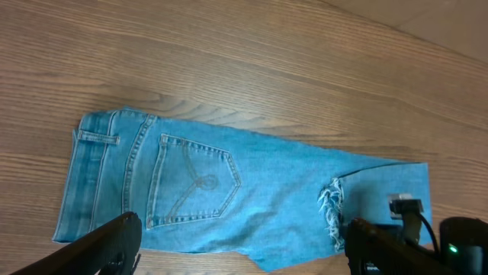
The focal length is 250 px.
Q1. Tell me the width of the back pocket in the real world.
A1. 0.14 metres

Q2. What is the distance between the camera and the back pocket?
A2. 0.42 metres

